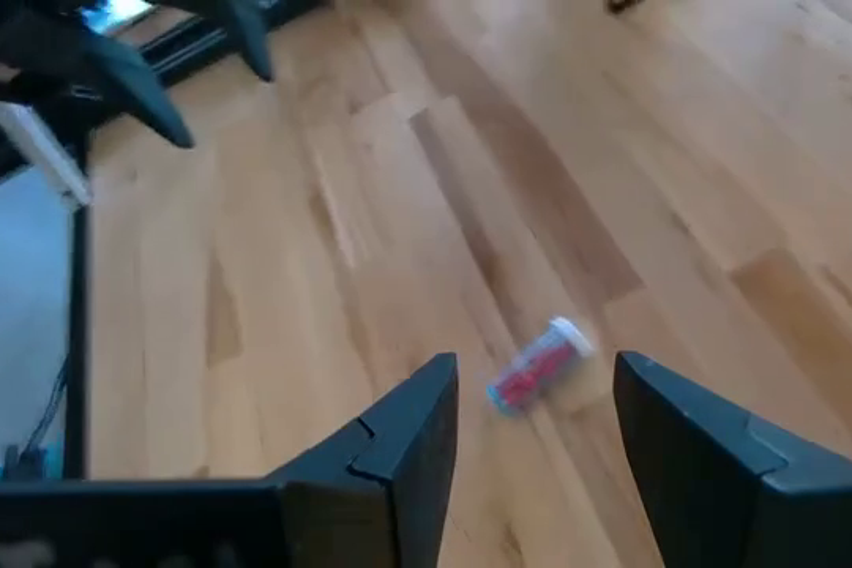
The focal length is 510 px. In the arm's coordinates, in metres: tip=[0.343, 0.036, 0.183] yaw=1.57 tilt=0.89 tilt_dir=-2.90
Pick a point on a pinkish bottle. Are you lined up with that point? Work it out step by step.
Pinkish bottle: pixel (537, 366)
Spot straight below the gripper: (620, 482)
Error right in the image ≈ -0.038 m
Error up in the image ≈ 0.062 m
Image right, in the arm's axes = (cos(yaw), sin(yaw)) = (cos(1.57), sin(1.57)) = (0.001, 1.000)
Image up, in the arm's axes = (-sin(yaw), cos(yaw)) = (-1.000, 0.001)
Move = error right × image right + error up × image up = -0.038 × (0.001, 1.000) + 0.062 × (-1.000, 0.001) = (-0.062, -0.038) m
Target = tip + move = (0.343, 0.036) + (-0.062, -0.038) = (0.281, -0.002) m
Distance to move = √((-0.062)² + (-0.038)²) = 0.073 m
Lined up (within 0.02 m)? 0.073 ≥ 0.02, so no
